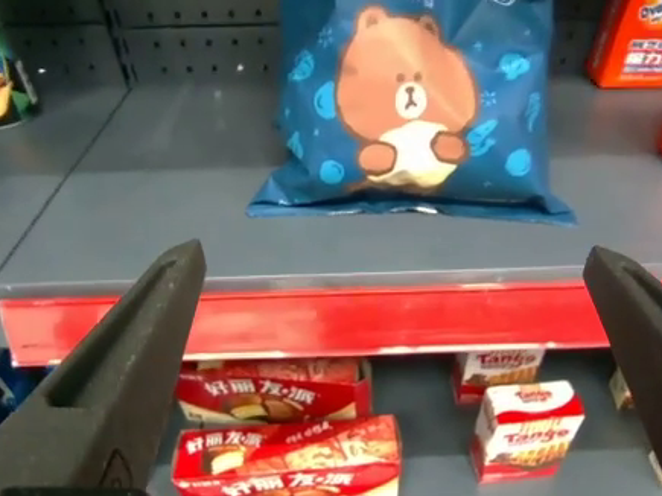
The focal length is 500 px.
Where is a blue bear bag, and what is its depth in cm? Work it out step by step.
Pixel: (414, 113)
Edge pixels: (280, 105), (546, 111)
Apparent span = √((546 - 280)² + (111 - 105)²) = 266 px
Real span ≈ 15.8 cm
Depth = focal length · real span / apparent span = 500 · 15.8 / 266 = 29.7 cm
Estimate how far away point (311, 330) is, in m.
0.282
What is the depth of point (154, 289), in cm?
10.2
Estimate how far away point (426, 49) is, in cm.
26.9
